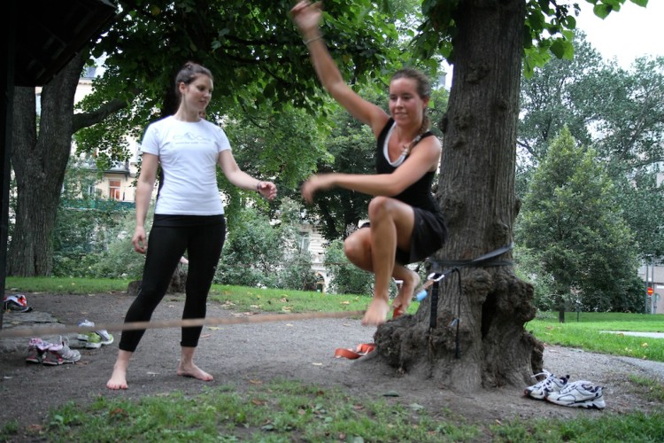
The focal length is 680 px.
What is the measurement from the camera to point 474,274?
6.46 metres

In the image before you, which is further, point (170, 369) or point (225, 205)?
point (225, 205)

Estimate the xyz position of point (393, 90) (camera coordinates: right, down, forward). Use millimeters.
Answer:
(383, -812, 4238)

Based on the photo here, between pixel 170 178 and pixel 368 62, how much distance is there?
18.4 ft

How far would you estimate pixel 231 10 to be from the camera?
1003 cm

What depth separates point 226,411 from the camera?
4.80 metres

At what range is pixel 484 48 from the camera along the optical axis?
657 cm

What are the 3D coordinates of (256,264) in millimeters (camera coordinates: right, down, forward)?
(-2494, 1415, 22453)

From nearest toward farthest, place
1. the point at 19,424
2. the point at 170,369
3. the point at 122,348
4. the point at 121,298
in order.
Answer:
the point at 19,424 < the point at 122,348 < the point at 170,369 < the point at 121,298

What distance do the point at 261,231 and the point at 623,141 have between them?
114ft

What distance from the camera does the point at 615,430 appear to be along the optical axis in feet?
17.9

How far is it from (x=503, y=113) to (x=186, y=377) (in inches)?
151

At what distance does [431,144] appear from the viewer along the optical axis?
4.06 meters

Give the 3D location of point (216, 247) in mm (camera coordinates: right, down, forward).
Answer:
(-913, 206, 5387)

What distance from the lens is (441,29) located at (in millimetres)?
7367

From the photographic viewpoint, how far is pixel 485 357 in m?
6.54

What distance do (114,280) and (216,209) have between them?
13.8 metres

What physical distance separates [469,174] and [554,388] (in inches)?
84.1

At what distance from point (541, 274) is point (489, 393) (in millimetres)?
24567

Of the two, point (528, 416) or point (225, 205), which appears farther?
point (225, 205)

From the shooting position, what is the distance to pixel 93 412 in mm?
4719

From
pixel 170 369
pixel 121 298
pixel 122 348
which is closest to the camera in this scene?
pixel 122 348

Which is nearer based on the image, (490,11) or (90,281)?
(490,11)
